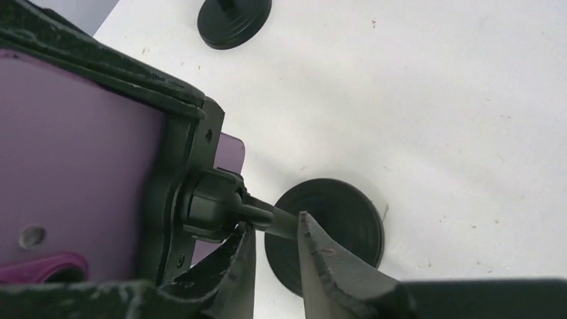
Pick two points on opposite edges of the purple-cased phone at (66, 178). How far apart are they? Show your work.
True span: about 5.1 cm
Edge pixels: (66, 72), (66, 268)
Apparent span = 268 - 72 = 196 px
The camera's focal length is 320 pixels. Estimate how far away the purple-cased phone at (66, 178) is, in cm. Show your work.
Depth = focal length * true span / apparent span = 320 * 5.1 / 196 = 8.3 cm
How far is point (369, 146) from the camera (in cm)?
31.3
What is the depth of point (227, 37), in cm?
42.4
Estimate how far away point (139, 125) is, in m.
0.098
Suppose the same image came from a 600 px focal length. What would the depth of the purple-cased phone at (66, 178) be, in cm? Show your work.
Depth = focal length * true span / apparent span = 600 * 5.1 / 196 = 15.6 cm
